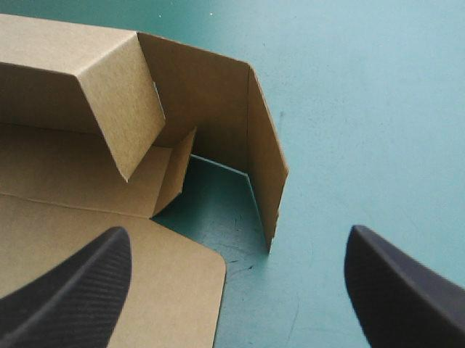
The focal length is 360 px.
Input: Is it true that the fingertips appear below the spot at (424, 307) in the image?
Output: No.
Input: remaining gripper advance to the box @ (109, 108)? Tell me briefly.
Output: Around 0.193 m to go.
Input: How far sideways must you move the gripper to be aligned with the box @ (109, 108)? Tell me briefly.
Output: About 0.104 m left, I think.
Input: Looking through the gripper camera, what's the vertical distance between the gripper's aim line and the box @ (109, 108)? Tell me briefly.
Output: It's 0.005 m up.
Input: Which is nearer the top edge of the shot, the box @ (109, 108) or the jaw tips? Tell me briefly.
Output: The box @ (109, 108) is nearer the top of the shot than the jaw tips.
